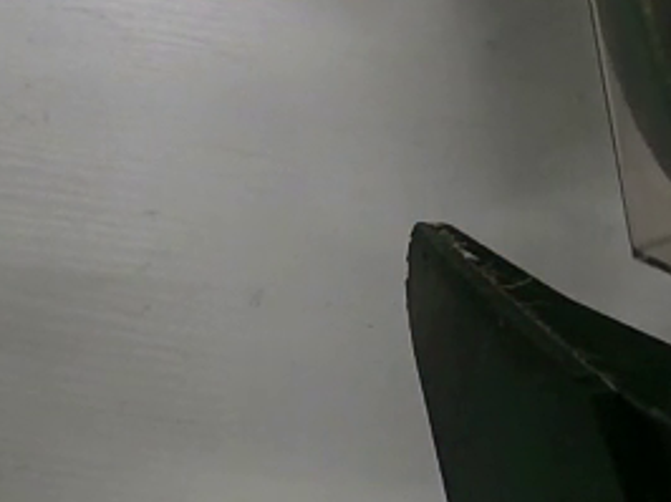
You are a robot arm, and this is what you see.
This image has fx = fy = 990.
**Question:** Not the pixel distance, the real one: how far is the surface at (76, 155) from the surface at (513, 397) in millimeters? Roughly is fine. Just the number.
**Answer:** 235

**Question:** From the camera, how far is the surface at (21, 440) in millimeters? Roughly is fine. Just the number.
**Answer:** 334

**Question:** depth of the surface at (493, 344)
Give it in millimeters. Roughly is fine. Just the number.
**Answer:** 114

